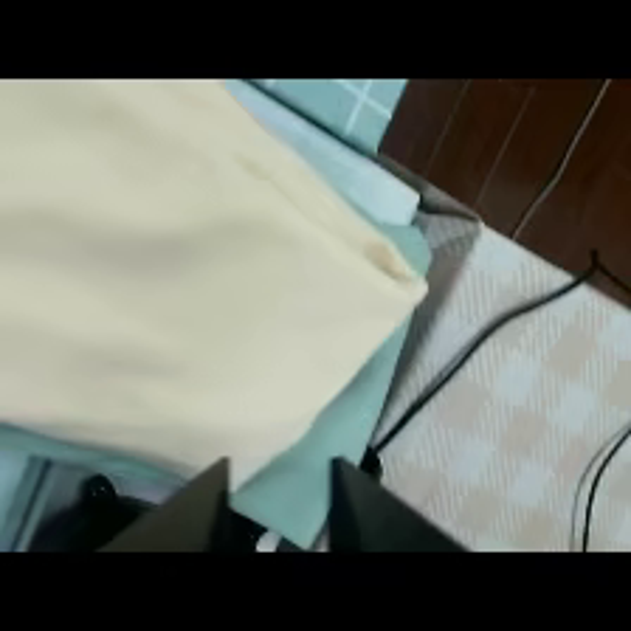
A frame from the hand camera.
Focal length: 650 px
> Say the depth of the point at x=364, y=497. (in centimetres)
About 16.2 centimetres.
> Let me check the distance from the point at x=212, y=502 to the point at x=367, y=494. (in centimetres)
About 3.9 centimetres.
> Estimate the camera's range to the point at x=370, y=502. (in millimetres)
About 158 millimetres.
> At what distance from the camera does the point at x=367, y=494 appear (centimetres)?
About 16.5 centimetres.
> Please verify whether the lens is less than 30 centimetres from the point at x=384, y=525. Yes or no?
Yes.
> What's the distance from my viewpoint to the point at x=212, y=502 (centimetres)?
About 16.2 centimetres.
